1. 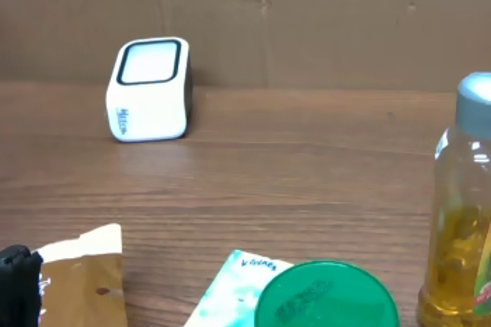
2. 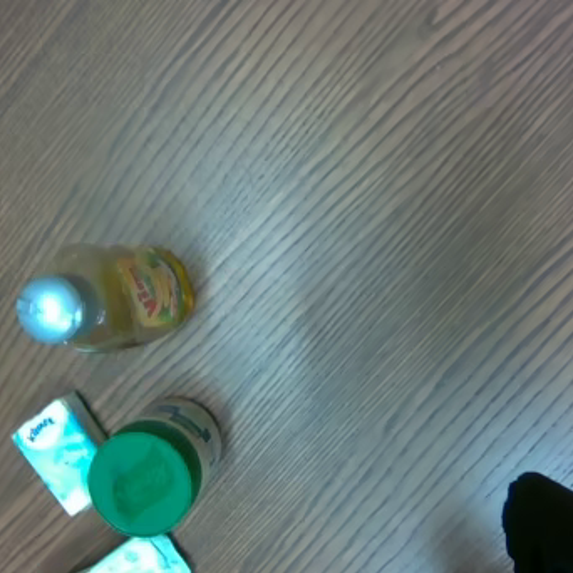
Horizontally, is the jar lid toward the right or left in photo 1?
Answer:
Right
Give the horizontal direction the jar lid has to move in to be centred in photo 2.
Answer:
Right
